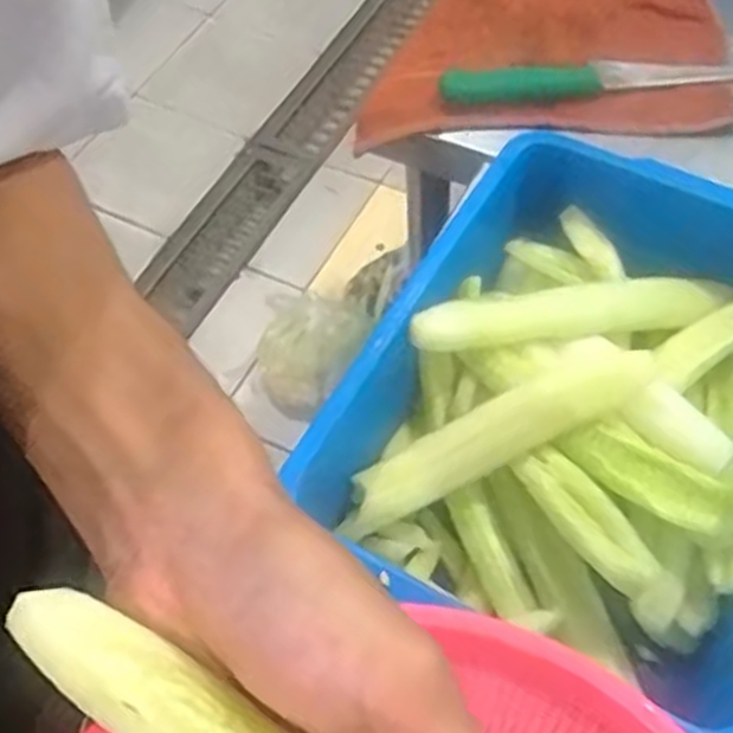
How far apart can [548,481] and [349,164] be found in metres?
1.415

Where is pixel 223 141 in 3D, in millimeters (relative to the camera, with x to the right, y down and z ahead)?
(-305, -482, 1935)

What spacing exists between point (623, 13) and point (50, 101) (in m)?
0.534

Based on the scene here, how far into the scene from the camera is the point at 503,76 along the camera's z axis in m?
0.677

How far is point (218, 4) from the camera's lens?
2198 millimetres

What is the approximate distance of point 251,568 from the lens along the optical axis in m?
0.212

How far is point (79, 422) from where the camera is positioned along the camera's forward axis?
27.4cm

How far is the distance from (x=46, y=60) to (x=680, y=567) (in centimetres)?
37.1

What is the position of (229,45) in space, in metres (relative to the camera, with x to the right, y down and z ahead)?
(-0.319, -0.748, 2.102)

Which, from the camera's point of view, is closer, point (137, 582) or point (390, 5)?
point (137, 582)

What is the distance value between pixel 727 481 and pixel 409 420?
0.570ft

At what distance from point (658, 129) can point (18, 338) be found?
51.1cm

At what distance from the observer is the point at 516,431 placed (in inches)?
19.12

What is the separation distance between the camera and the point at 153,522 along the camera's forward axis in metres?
0.240

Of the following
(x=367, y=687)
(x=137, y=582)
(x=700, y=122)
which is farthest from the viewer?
(x=700, y=122)

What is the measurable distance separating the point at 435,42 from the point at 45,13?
1.402 feet

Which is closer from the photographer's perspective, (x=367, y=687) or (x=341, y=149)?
(x=367, y=687)

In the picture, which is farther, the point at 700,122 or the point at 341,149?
the point at 341,149

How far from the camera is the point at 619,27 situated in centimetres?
71.6

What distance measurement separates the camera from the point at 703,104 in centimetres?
67.1

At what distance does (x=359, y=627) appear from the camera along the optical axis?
207mm

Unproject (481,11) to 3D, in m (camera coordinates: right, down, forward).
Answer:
(0.095, -0.294, 0.733)

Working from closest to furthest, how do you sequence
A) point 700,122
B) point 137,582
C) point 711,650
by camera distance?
point 137,582, point 711,650, point 700,122
